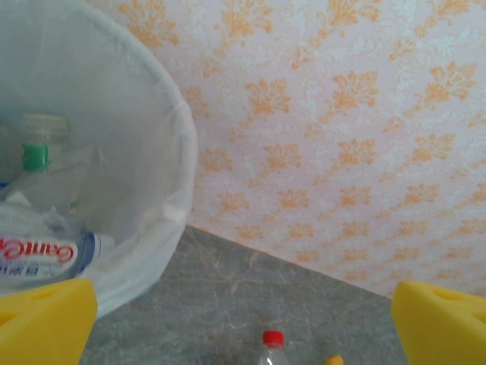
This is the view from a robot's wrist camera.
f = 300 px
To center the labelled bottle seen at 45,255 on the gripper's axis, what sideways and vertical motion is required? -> Left: 5.1 inches / down: 2.2 inches.
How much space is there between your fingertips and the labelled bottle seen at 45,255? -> ~6.4 inches.
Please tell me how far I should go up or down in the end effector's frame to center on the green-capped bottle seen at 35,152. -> Down: 1.1 inches.
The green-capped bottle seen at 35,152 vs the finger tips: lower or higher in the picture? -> Higher.
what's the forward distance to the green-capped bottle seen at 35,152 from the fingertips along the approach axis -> ~7.9 inches.
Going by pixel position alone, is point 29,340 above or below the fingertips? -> Below.
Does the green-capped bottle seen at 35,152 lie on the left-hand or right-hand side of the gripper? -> Left.
